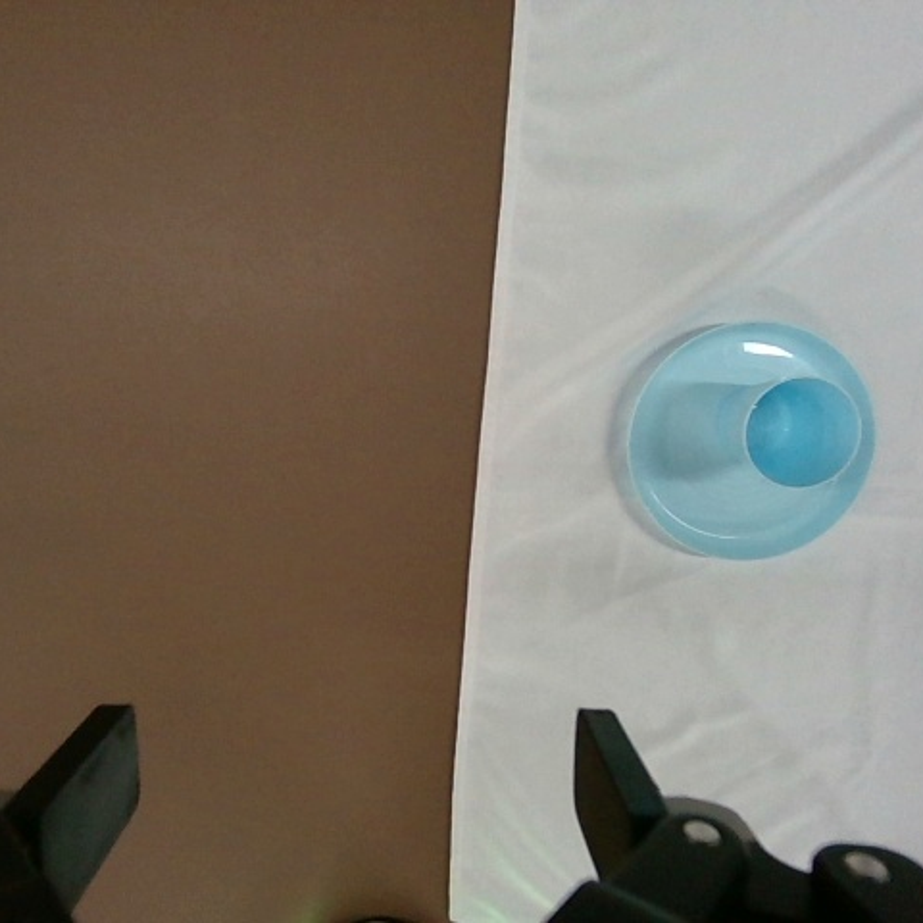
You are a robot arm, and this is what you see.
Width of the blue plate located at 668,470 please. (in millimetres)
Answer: 189 millimetres.
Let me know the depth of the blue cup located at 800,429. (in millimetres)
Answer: 530 millimetres.
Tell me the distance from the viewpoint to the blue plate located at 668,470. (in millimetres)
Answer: 583 millimetres.
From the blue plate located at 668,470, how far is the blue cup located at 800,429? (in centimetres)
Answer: 9.8 centimetres.
